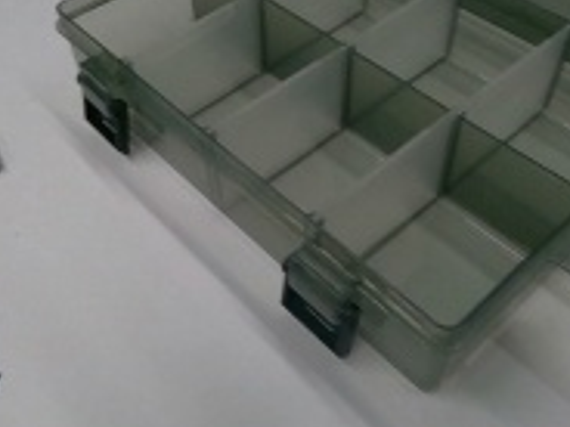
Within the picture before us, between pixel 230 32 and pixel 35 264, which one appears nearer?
pixel 35 264

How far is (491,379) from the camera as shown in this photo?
204 millimetres

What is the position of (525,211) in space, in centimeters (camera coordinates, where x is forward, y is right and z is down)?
(21.8, 7.6, -0.1)

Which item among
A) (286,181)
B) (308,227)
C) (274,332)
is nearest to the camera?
(308,227)

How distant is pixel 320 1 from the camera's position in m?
0.290

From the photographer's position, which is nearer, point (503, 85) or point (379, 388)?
point (379, 388)

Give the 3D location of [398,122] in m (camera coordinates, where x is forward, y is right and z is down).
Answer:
(0.242, 0.040, -0.033)

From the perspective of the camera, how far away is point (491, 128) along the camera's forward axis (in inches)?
9.59

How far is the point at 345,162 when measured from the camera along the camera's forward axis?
0.845 feet

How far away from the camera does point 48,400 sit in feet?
0.664

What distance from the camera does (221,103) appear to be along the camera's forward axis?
0.280m

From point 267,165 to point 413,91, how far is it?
2.27 inches

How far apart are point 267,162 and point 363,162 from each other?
3.8 cm

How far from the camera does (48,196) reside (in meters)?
0.254

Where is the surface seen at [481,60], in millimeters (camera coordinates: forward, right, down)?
(285, 82, -64)

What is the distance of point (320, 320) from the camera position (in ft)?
0.674

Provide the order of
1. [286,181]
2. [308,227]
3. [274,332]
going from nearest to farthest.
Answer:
[308,227] < [274,332] < [286,181]

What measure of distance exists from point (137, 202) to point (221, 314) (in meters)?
0.059

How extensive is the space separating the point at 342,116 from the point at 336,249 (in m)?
0.089

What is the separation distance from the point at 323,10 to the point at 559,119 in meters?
0.108

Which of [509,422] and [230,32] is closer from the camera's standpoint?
[509,422]

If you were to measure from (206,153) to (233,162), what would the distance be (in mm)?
15

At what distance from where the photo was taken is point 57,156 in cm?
26.7
